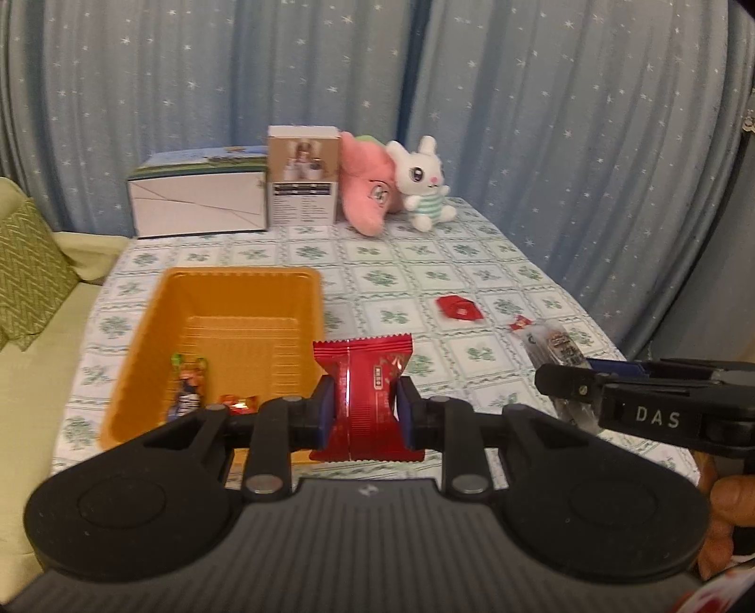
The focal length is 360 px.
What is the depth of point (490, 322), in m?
0.53
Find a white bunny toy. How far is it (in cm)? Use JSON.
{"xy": [423, 190], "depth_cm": 68.6}
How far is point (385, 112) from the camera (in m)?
0.78
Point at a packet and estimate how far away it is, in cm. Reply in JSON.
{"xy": [365, 369], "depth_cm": 13.7}
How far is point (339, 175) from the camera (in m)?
0.69
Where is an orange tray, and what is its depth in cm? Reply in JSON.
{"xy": [255, 322], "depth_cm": 46.6}
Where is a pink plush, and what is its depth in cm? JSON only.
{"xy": [371, 194], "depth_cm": 68.7}
